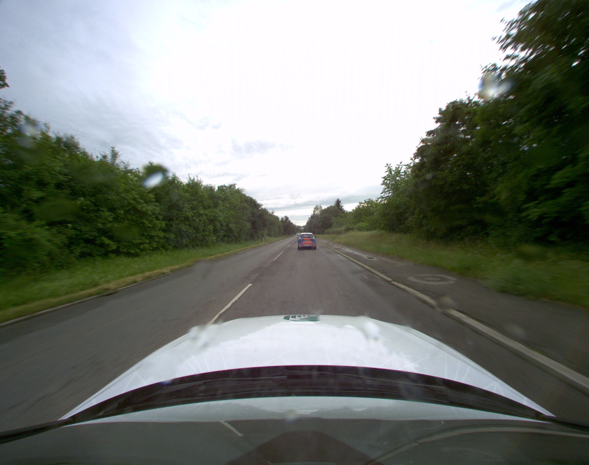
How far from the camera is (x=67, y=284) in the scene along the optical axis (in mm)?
7608

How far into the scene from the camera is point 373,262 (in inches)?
407

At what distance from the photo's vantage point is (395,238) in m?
19.4

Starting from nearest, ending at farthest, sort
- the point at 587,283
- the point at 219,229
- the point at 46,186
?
the point at 587,283, the point at 46,186, the point at 219,229

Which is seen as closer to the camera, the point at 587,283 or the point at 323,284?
the point at 587,283

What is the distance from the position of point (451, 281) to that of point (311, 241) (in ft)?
44.6

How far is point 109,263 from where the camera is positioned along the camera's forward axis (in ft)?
40.0

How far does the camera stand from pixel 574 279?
4.01 meters

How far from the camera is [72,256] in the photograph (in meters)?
10.5

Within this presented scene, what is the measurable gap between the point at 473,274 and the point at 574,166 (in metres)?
3.31

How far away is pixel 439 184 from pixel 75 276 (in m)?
17.1

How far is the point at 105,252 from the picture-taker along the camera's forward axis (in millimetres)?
13116

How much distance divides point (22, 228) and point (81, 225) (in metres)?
2.34

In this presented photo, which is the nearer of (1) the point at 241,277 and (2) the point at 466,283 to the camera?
(2) the point at 466,283

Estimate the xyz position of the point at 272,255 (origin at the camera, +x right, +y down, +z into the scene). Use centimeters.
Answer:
(-191, 170, 1596)

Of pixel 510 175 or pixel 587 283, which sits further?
pixel 510 175

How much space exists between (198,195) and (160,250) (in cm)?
707

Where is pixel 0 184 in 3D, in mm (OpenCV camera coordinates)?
(-11947, -1852, 8831)

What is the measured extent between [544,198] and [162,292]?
477 inches

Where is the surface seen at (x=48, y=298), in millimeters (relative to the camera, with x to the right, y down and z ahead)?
(-7647, 2022, 6743)

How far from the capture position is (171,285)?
7.49 meters

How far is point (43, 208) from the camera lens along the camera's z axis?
10029mm

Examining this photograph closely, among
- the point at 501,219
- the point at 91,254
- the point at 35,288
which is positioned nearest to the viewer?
the point at 35,288
